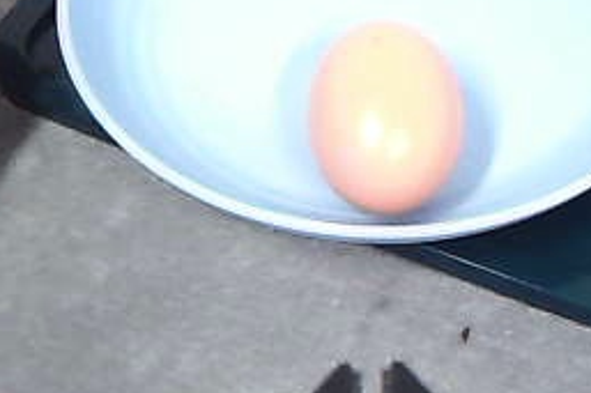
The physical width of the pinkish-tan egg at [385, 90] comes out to 4.1 centimeters.
